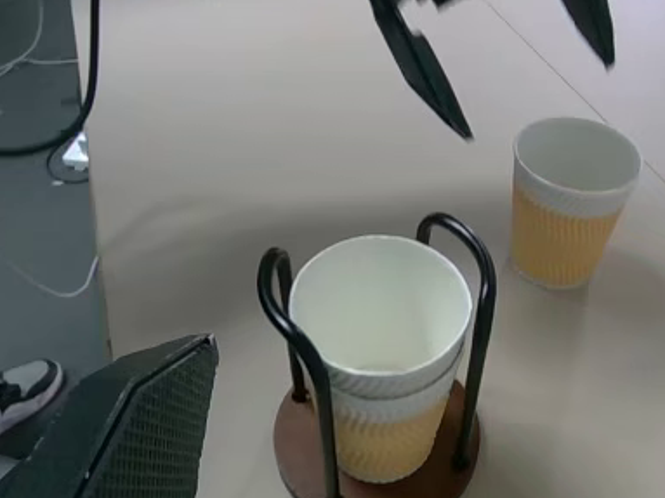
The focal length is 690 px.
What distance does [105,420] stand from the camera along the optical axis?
7.2 centimetres

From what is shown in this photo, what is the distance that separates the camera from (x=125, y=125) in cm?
55.5

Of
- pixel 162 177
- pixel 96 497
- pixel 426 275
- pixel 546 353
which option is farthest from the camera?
pixel 162 177

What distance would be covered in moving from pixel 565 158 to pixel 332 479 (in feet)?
0.777

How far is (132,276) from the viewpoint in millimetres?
439

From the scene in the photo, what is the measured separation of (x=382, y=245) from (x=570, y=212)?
0.144 m

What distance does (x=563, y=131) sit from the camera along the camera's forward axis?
40.1 cm

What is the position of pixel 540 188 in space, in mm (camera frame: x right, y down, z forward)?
(114, -33, 370)

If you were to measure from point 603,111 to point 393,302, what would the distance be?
35.1 cm

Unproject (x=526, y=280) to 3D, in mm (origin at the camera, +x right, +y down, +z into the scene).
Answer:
(122, 20, 420)

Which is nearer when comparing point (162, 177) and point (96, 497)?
point (96, 497)

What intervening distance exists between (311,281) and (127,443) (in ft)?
0.657

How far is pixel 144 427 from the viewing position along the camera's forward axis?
0.077 meters

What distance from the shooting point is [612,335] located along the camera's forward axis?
1.271ft

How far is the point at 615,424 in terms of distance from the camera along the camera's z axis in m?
0.346

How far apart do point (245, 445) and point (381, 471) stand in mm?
75

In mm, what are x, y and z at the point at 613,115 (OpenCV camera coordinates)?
(229, -108, 547)

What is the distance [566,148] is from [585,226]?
55 mm

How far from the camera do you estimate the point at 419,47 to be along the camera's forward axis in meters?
0.315

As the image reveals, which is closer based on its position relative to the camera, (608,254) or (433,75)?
(433,75)

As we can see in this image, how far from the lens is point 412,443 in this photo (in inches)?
11.69

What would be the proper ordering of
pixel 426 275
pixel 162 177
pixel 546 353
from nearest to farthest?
pixel 426 275 < pixel 546 353 < pixel 162 177
